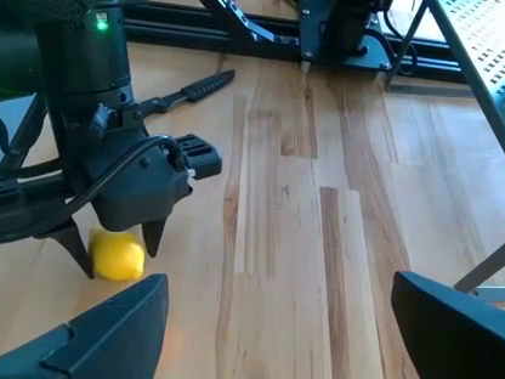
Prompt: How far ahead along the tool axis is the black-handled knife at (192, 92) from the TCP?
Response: ~41.4 cm

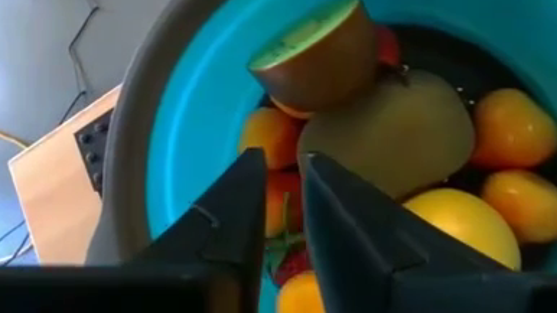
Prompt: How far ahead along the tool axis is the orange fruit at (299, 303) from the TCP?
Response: ~4.5 cm

